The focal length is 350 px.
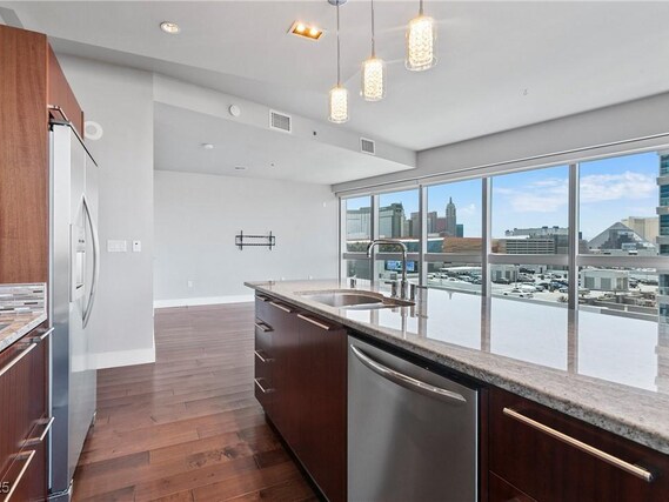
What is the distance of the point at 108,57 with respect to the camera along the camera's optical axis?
3.02m

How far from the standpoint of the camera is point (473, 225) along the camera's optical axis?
19.0 feet

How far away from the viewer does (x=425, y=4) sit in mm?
2161

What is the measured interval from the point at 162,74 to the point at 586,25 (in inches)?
143

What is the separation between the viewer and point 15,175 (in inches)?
54.8

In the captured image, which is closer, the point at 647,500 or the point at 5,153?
the point at 647,500

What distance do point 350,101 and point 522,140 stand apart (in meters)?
2.58

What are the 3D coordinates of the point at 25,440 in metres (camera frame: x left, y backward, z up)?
(1.10, -1.18, -0.67)

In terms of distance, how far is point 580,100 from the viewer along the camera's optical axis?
3.99 meters

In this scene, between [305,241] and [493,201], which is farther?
[305,241]

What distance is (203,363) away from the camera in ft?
11.3

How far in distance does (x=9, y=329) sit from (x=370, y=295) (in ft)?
5.25

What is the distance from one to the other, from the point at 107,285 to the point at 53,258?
6.68 feet

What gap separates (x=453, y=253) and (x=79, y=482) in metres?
5.59

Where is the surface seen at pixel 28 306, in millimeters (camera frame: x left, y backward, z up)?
(1276, -1392, -230)

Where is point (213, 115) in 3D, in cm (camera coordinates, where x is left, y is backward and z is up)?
(133, -375, 148)

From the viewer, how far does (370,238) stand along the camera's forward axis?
26.8ft

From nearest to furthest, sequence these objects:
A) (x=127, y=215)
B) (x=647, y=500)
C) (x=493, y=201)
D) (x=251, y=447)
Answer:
1. (x=647, y=500)
2. (x=251, y=447)
3. (x=127, y=215)
4. (x=493, y=201)

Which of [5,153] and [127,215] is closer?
[5,153]

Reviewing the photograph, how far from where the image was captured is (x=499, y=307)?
1642 millimetres

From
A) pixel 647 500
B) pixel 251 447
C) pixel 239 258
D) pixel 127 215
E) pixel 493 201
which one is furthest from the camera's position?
pixel 239 258

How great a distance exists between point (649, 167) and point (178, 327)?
6.22 m

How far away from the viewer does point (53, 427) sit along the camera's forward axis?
4.85 ft
